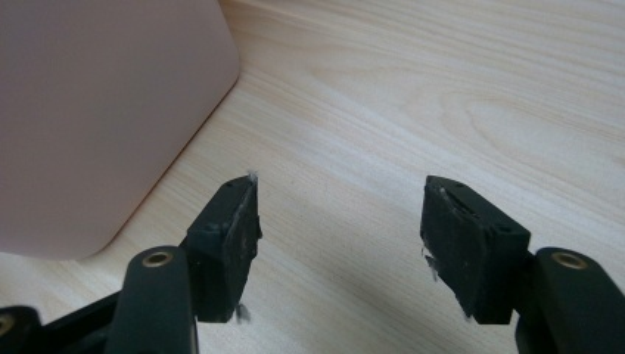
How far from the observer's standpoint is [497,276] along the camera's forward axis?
7.0cm

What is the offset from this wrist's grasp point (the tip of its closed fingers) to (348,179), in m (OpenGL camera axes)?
(0.010, 0.008, -0.047)

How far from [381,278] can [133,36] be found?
142 millimetres

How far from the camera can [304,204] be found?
157 mm

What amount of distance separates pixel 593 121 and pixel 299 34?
0.166m

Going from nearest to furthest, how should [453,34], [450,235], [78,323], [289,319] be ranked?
[78,323] < [450,235] < [289,319] < [453,34]

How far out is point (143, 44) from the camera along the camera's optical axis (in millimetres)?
131

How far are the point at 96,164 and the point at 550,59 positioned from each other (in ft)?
0.761

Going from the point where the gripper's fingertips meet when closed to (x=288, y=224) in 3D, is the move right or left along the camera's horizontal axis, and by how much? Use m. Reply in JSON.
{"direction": "left", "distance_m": 0.020}

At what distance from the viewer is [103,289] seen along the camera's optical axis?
153 millimetres

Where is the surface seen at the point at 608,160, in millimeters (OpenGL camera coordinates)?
(137, 8, -146)

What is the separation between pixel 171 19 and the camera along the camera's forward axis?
0.449 ft

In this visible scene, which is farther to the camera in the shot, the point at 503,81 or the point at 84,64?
the point at 503,81

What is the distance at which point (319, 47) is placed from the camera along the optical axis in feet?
0.648

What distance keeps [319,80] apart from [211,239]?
140mm

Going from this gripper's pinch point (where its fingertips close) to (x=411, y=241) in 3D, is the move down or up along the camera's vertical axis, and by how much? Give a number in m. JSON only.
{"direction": "down", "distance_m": 0.020}

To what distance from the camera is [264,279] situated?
14.5 cm

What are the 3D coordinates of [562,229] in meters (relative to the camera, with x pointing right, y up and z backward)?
(0.108, -0.022, -0.137)

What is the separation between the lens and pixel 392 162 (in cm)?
16.0

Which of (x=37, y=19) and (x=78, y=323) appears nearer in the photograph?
(x=78, y=323)

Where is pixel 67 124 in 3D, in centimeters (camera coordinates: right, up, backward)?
(-9.1, 2.0, -11.8)

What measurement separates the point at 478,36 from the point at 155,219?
0.680 ft

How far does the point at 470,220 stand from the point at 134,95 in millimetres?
137

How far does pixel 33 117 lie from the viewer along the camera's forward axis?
10.8cm

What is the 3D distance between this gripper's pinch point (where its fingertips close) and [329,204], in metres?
0.043

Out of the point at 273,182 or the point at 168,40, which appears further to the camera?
the point at 273,182

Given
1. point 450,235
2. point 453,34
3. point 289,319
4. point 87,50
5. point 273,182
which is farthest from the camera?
point 453,34
